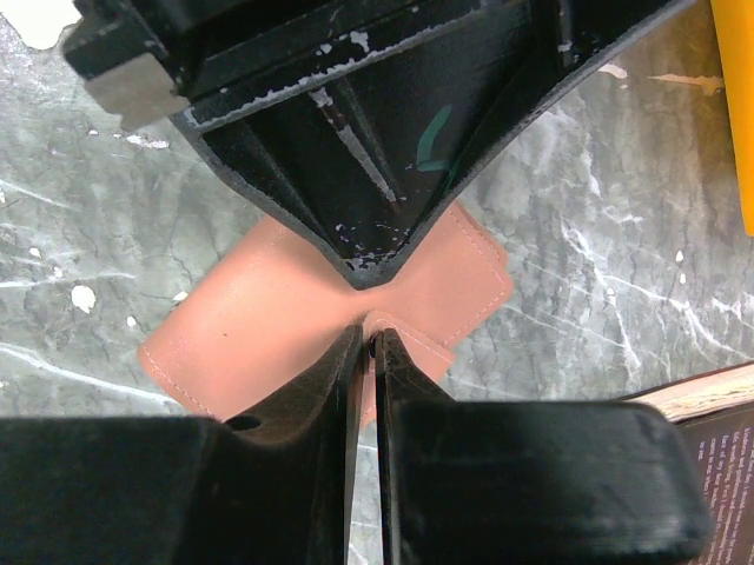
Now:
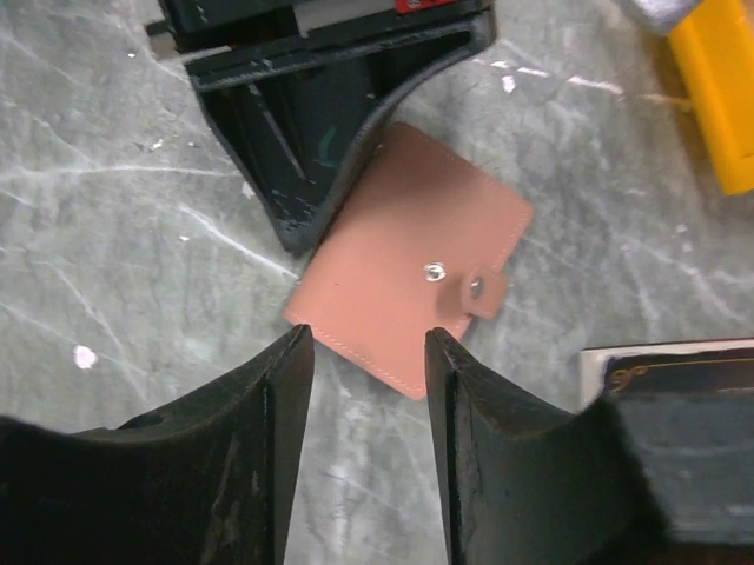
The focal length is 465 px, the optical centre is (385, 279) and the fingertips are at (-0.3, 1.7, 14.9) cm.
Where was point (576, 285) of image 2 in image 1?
[550, 346]
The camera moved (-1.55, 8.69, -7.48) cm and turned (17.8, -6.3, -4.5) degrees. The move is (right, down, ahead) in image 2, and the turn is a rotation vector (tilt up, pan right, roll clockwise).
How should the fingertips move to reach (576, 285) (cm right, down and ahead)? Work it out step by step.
Match in image 1: (550, 346)
Lens distortion: small
With the camera's turn undone = (550, 346) rotated by (-17.8, 6.3, 4.5) degrees = (619, 531)
Shift in y = 531 − 285 = 246 px
Pixels from centre = 531 − 279 = 252 px
Depth = (focal length × move down − pixels from centre × move ahead) / shift = (465 × 8.69 − 252 × (-7.48)) / 246 = (4040.85 − (-1884.96)) / 246 = 5925.81 / 246 = 24.1 cm
Right of the camera = (x − centre x) × depth / focal length = (576 − 385) × 24.1 / 465 = 9.9 cm
Down from the camera = (y − centre y) × depth / focal length = (285 − 279) × 24.1 / 465 = 0.3 cm
From the fingertips = (right, down, depth) − fingertips = (9.9, 0.3, 24.1) − (-0.3, 1.7, 14.9) = (10.2, -1.4, 9.2) cm
Is that point where the fingertips would close? no
